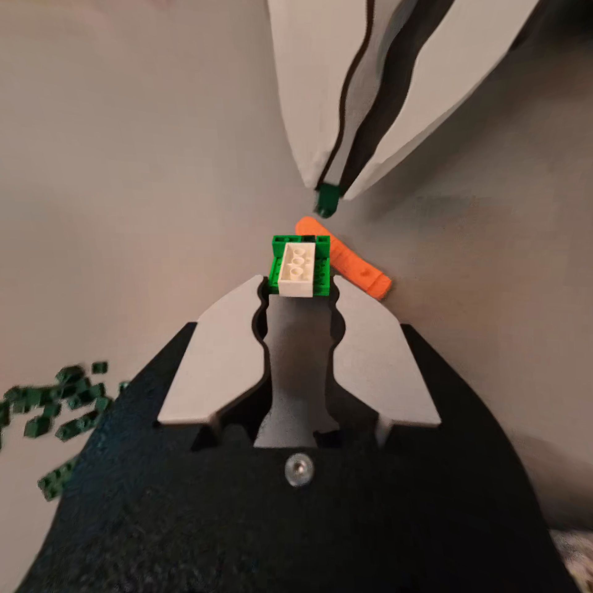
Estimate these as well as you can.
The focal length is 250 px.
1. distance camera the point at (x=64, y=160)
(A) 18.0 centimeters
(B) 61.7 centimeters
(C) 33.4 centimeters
A
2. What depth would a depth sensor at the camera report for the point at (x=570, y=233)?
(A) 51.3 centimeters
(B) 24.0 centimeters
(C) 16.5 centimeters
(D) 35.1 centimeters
C
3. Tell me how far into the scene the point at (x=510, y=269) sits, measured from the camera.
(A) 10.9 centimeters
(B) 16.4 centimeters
B
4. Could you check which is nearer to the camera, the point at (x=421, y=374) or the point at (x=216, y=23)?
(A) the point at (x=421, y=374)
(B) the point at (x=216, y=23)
A
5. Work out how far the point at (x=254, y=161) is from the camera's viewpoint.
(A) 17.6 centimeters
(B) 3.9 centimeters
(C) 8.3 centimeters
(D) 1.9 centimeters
A
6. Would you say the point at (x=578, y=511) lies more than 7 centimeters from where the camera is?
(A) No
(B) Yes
B
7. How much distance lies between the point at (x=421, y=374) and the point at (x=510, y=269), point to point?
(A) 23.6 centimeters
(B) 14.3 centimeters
B
